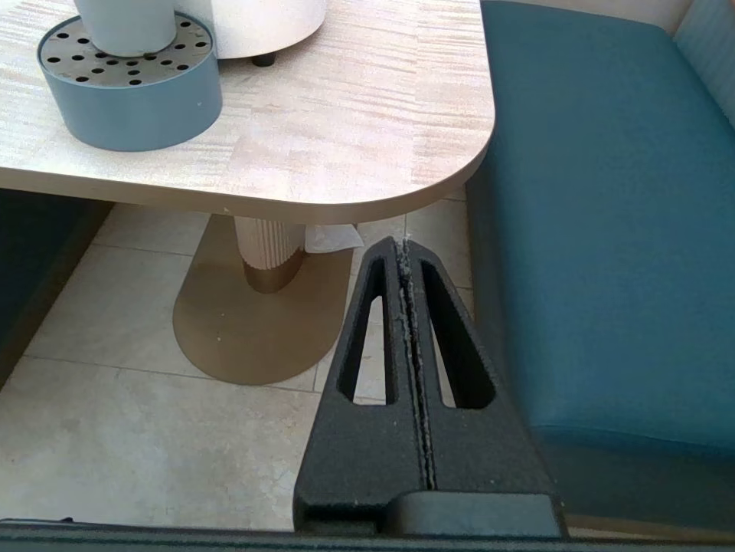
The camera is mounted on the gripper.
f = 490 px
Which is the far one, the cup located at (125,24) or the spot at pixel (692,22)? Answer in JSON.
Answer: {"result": "spot at pixel (692,22)"}
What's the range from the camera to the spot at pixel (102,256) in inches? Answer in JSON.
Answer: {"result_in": 48.2}
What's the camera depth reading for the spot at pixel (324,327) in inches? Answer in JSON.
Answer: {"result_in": 45.1}
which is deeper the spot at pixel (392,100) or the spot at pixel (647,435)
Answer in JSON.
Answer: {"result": "spot at pixel (647,435)"}
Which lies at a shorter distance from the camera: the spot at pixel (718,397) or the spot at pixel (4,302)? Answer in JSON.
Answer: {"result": "spot at pixel (718,397)"}
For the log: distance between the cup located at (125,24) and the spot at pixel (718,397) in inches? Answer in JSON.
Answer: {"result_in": 29.1}
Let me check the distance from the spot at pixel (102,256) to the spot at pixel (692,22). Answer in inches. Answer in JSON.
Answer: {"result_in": 61.7}
